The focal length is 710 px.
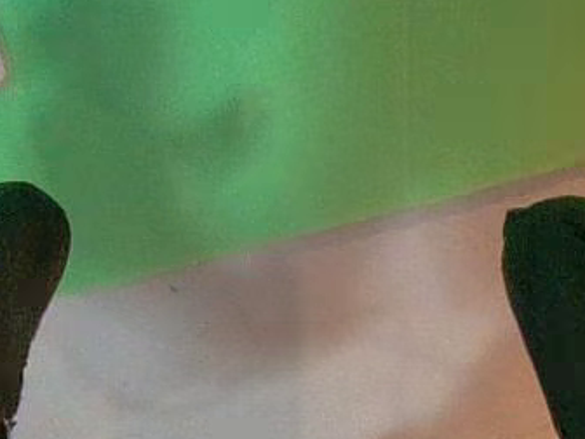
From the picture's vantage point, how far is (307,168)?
0.365m

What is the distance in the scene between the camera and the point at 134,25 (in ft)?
0.929

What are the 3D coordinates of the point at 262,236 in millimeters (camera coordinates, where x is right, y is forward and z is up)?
(-18, 394, -9)

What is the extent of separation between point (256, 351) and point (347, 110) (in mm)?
194

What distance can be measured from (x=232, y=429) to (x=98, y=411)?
4.27 inches

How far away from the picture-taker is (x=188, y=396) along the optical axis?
1.597ft

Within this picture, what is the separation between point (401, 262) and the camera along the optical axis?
447 mm

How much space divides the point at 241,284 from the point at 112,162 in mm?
125

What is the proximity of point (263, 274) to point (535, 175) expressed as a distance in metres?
0.168

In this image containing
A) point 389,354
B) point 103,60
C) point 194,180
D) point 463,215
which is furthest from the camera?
point 389,354

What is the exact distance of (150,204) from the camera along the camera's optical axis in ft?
1.156

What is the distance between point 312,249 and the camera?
1.364 ft

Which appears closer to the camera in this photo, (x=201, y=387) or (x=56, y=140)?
(x=56, y=140)

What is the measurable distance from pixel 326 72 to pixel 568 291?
252mm

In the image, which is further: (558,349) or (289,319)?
(289,319)

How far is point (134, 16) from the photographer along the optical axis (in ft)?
0.920

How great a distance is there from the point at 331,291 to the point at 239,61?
18.6cm

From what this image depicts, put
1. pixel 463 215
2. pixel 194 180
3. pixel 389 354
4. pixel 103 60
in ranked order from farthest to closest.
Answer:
pixel 389 354 → pixel 463 215 → pixel 194 180 → pixel 103 60

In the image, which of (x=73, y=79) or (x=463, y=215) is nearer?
(x=73, y=79)

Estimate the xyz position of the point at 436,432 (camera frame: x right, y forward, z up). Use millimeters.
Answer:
(121, 632, -182)

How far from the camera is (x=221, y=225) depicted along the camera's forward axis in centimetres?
37.9

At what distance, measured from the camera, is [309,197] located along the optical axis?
1.253 feet

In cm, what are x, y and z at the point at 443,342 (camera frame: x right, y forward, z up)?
(10.6, 52.6, -8.7)
